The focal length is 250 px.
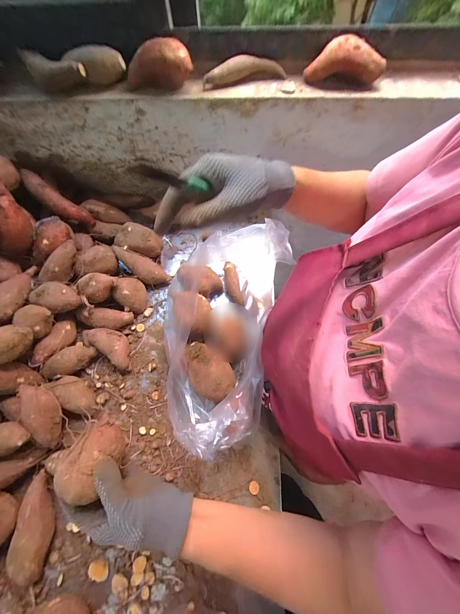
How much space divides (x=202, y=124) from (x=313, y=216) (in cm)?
30.7

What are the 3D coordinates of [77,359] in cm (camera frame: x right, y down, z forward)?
(-28.4, 9.8, 45.7)

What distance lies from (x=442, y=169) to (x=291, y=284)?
0.164 m

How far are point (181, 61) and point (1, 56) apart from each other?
1.012 ft

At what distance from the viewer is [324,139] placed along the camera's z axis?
1.629 ft

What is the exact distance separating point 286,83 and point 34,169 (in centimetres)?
55.8

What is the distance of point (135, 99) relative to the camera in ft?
1.411

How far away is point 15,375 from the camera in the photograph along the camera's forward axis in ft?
1.345

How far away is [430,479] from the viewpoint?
0.151m

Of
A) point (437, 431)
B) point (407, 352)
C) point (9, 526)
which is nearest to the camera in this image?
point (437, 431)

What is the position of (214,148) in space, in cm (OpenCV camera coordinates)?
(-3.3, -32.6, 50.8)

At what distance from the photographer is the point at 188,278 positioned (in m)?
0.481

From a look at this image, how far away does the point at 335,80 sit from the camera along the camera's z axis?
1.387 ft

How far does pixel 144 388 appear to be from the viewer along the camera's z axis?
0.477 metres

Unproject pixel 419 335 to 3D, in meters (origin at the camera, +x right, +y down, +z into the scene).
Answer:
(0.125, 0.019, 0.162)

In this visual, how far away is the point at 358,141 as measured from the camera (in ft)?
1.622

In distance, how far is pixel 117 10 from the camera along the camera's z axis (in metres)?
0.375

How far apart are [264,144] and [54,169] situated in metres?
0.471

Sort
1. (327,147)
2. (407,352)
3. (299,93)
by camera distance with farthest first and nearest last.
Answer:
(327,147) > (299,93) > (407,352)

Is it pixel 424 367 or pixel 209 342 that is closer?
pixel 424 367

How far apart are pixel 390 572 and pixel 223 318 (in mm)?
357

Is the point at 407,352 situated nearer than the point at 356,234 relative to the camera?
Yes

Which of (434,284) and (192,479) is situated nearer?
(434,284)
